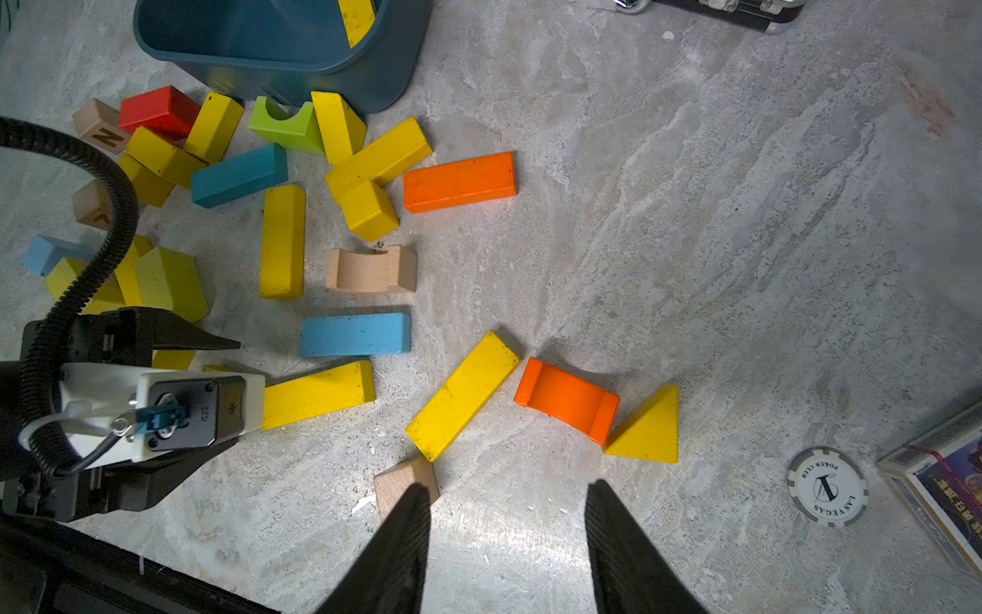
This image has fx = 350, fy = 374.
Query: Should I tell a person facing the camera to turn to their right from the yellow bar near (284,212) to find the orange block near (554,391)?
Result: no
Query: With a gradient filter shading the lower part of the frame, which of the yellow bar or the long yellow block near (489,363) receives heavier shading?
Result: the long yellow block
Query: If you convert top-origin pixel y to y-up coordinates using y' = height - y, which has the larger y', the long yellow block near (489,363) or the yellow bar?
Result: the yellow bar
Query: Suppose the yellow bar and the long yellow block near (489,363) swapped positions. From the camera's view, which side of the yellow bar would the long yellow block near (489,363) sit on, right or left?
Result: left
